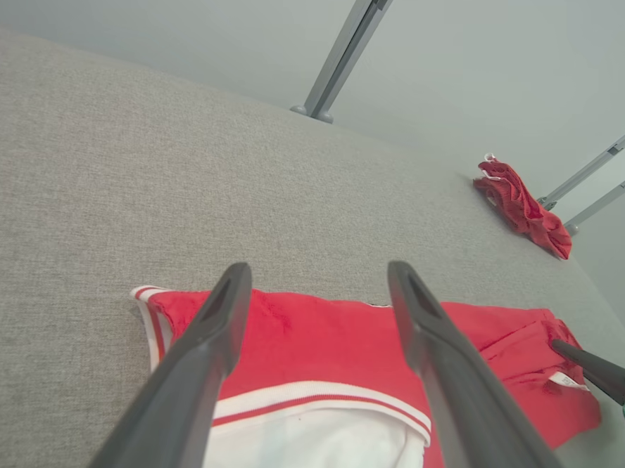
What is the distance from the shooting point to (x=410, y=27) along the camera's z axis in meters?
0.676

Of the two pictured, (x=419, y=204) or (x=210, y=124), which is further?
(x=419, y=204)

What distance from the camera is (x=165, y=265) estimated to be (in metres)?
0.221

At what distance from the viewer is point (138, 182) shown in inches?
10.02

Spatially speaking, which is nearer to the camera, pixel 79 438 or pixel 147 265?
pixel 79 438

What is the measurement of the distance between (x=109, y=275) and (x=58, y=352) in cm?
4.9

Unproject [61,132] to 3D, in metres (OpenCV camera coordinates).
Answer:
(-0.183, -0.074, 0.256)

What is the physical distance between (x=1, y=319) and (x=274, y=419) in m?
0.143

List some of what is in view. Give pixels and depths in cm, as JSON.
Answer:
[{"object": "garment", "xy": [328, 338], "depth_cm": 22.1}, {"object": "red cloth", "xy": [522, 208], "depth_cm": 48.5}]

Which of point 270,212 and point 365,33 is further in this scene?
point 365,33

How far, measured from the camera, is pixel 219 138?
1.092ft

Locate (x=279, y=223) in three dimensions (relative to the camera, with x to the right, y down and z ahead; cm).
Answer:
(-2.7, -0.8, 28.7)

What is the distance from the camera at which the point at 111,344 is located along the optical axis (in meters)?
0.180

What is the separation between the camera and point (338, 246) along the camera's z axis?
0.299 metres

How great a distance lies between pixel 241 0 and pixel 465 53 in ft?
1.585

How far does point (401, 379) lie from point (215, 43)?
620mm

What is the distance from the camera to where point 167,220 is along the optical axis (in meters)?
0.243

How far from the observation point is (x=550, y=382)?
0.305 metres
